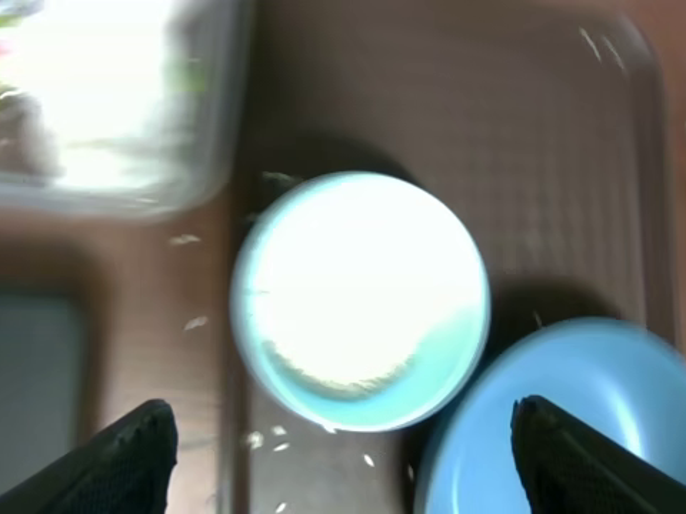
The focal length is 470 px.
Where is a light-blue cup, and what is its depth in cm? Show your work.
Position in the image: (356, 216)
Edges: (321, 422), (401, 181)
Size in the image = sqrt((401 - 321)^2 + (422 - 181)^2) = 254 px
True size: about 12.3 cm
Distance from the camera = focal length * true size / size in the image = 470 * 12.3 / 254 = 22.8 cm
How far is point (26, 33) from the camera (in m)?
0.212
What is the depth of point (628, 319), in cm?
31.9
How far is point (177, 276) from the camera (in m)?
0.237
